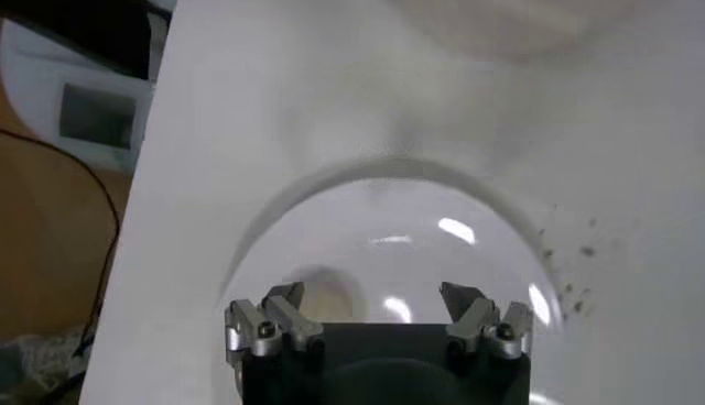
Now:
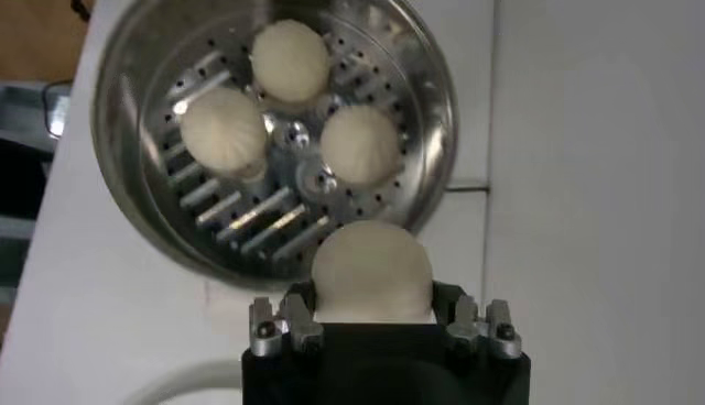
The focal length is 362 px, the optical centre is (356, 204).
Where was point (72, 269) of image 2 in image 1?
[224, 28]
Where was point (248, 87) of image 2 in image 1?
out of view
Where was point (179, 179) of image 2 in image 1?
out of view
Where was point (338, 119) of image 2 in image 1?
out of view
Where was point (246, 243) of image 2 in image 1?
out of view
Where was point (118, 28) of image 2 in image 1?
out of view
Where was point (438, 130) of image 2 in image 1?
out of view
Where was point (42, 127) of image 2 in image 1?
out of view
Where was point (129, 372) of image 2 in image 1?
[289, 162]
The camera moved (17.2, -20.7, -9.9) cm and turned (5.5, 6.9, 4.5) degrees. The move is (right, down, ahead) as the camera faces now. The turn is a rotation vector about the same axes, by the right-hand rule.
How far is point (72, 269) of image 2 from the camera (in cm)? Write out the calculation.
Same point in image 1: (224, 28)
Lens distortion: small
Corrected for the turn = (224, 28) rotated by (-5.5, -6.9, -4.5) degrees = (166, 74)
Disparity in y = 74 − 269 = -195 px
Pixels from centre = 74 − 204 = -130 px
Depth = (focal length × move down − pixels from centre × move ahead) ÷ disparity = (362 × (-20.7) − (-130) × (-9.9)) ÷ (-195) = (-7493.4 − 1287) ÷ (-195) = -8780.4 ÷ (-195) = 45.0 cm
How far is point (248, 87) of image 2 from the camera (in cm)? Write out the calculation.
Same point in image 1: out of view, so can't triangulate
Estimated depth ≈ 36.8 cm
